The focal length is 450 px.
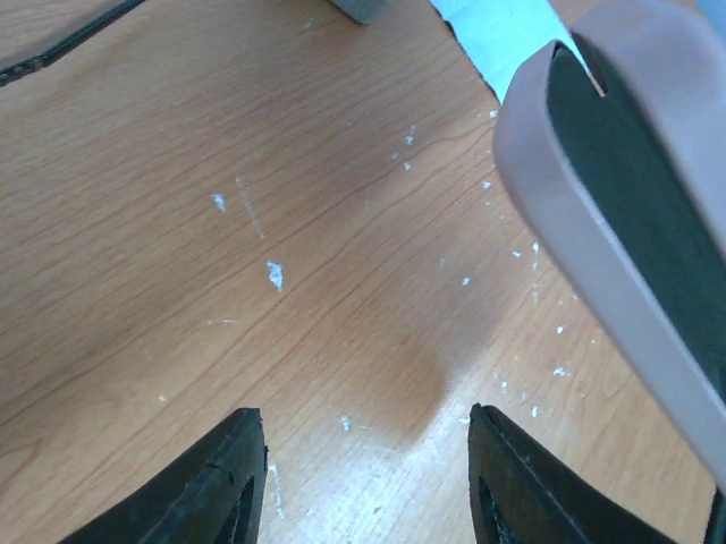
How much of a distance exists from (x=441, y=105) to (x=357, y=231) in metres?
0.110

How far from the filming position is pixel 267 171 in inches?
7.84

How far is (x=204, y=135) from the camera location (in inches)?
7.40

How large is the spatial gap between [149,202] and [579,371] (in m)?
0.260

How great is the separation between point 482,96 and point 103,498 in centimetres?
29.2

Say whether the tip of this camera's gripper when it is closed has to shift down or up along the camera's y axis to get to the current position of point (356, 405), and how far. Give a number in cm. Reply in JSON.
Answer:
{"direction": "down", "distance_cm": 2.3}

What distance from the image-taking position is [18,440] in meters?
0.135

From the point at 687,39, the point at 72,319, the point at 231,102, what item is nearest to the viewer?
the point at 687,39

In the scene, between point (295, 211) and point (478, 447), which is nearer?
point (478, 447)

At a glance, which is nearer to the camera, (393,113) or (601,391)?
(393,113)

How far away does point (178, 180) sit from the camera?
0.584 feet

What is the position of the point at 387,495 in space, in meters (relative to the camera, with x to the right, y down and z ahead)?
(0.012, 0.097, 0.192)

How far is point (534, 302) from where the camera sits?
0.271 m

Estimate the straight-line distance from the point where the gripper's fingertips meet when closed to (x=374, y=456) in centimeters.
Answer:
10.9

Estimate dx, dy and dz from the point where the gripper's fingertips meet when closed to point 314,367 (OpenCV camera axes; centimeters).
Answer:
(-2.0, 0.5, 9.4)

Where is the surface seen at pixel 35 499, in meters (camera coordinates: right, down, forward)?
(-0.098, 0.069, 0.134)

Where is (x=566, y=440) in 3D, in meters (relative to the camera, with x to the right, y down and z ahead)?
(0.121, 0.097, 0.257)

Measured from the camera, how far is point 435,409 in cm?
21.5

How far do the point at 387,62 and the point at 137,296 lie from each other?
0.612 ft

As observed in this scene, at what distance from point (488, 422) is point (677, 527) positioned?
31.3 cm

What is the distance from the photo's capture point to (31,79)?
15.9 cm

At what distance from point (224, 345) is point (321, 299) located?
0.047 metres

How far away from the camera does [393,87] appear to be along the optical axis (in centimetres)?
25.1

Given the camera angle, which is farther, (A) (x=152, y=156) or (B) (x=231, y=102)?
(B) (x=231, y=102)

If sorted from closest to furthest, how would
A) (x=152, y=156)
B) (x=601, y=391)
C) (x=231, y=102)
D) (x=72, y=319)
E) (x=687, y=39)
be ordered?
(x=687, y=39)
(x=72, y=319)
(x=152, y=156)
(x=231, y=102)
(x=601, y=391)

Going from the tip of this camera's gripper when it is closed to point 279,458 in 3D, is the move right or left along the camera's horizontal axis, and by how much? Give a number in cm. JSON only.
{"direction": "left", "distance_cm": 3.3}

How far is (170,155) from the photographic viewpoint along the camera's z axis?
0.586ft
